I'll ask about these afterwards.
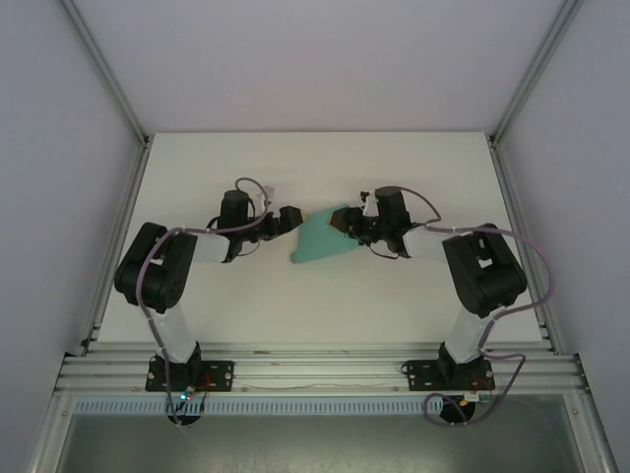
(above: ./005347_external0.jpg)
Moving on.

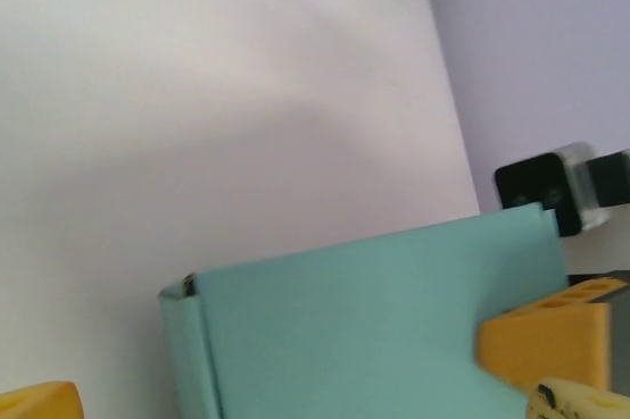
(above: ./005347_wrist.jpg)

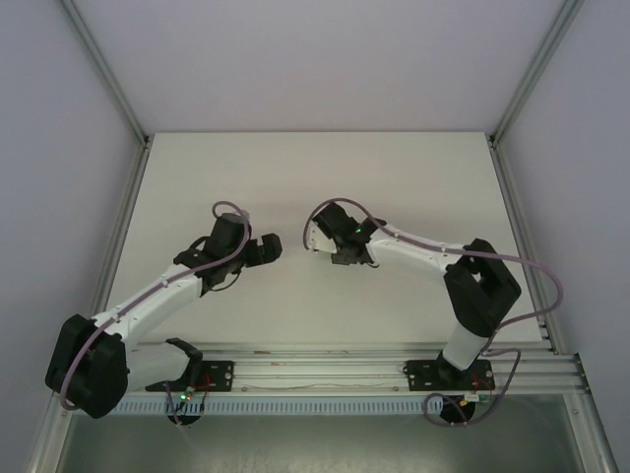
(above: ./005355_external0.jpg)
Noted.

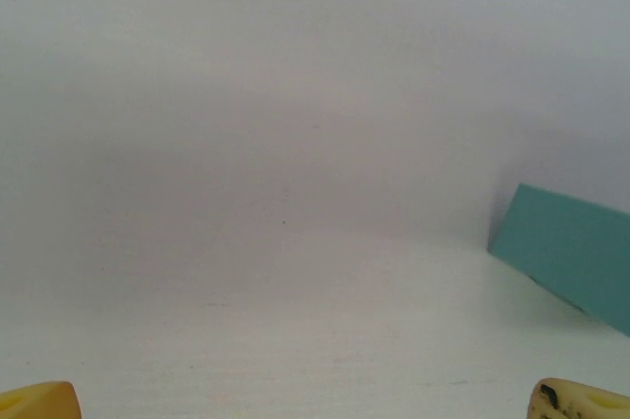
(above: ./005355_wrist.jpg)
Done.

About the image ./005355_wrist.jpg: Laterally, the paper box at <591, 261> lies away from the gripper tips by 5 inches to the right.
